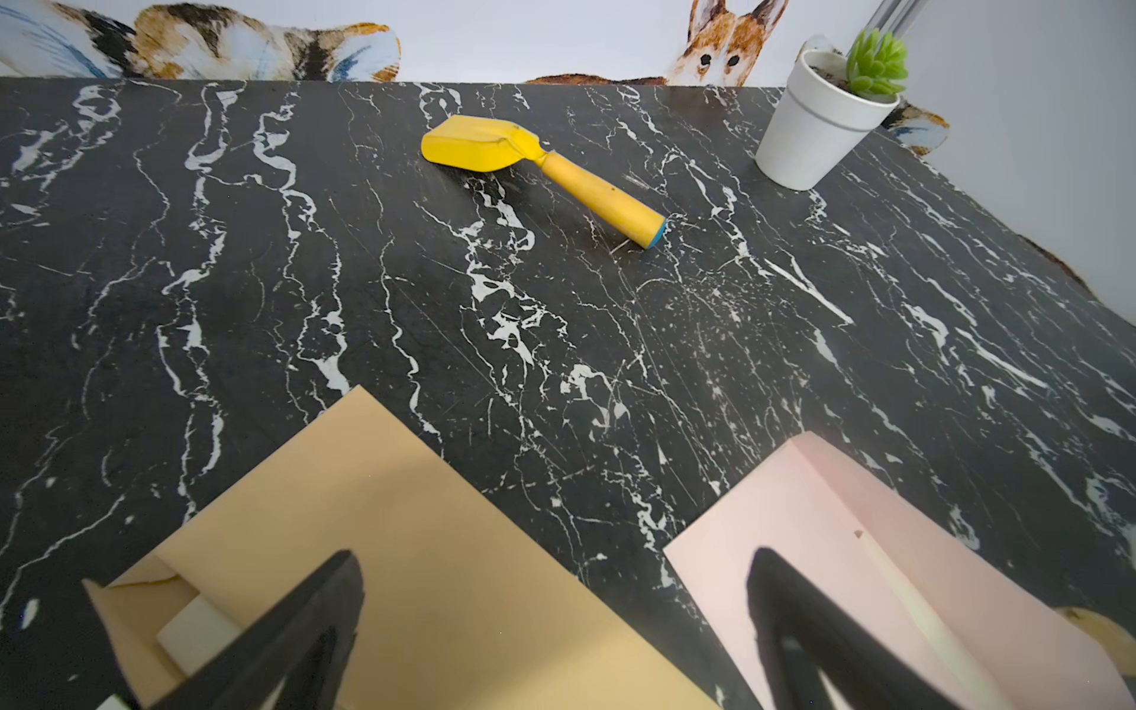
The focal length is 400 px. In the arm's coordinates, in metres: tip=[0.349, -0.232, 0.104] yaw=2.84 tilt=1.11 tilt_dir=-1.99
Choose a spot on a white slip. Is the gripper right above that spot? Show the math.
White slip: at (196, 632)
Spot straight below the gripper: (508, 607)
Gap right in the image: about -0.112 m
Gap up in the image: about -0.009 m
Image right, in the arm's axes = (cos(yaw), sin(yaw)) = (cos(2.84), sin(2.84)) = (-0.955, 0.297)
Image up, in the arm's axes = (-sin(yaw), cos(yaw)) = (-0.297, -0.955)
Move = gap right * image right + gap up * image up = -0.112 * (-0.955, 0.297) + (-0.009) * (-0.297, -0.955) = (0.110, -0.025) m
Target = tip + move = (0.349, -0.232) + (0.110, -0.025) = (0.459, -0.257) m
Length of the move = sqrt(0.110^2 + (-0.025)^2) = 0.113 m
Lined up (within 0.02 m)? 0.113 >= 0.02, so no
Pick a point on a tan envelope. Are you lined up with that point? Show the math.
Tan envelope: at (400, 523)
Spot straight below the gripper: (508, 607)
Gap right in the image: about -0.050 m
Gap up in the image: about 0.029 m
Image right, in the arm's axes = (cos(yaw), sin(yaw)) = (cos(2.84), sin(2.84)) = (-0.955, 0.297)
Image up, in the arm's axes = (-sin(yaw), cos(yaw)) = (-0.297, -0.955)
Move = gap right * image right + gap up * image up = -0.050 * (-0.955, 0.297) + 0.029 * (-0.297, -0.955) = (0.039, -0.043) m
Target = tip + move = (0.349, -0.232) + (0.039, -0.043) = (0.388, -0.275) m
Length of the move = sqrt(0.039^2 + (-0.043)^2) = 0.058 m
Lined up (within 0.02 m)? 0.058 >= 0.02, so no
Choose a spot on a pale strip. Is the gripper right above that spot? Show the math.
Pale strip: at (910, 602)
Spot straight below the gripper: (508, 607)
Gap right in the image: about 0.205 m
Gap up in the image: about 0.004 m
Image right, in the arm's axes = (cos(yaw), sin(yaw)) = (cos(2.84), sin(2.84)) = (-0.955, 0.297)
Image up, in the arm's axes = (-sin(yaw), cos(yaw)) = (-0.297, -0.955)
Move = gap right * image right + gap up * image up = 0.205 * (-0.955, 0.297) + 0.004 * (-0.297, -0.955) = (-0.197, 0.057) m
Target = tip + move = (0.349, -0.232) + (-0.197, 0.057) = (0.152, -0.175) m
Length of the move = sqrt((-0.197)^2 + 0.057^2) = 0.205 m
Lined up (within 0.02 m)? 0.205 >= 0.02, so no
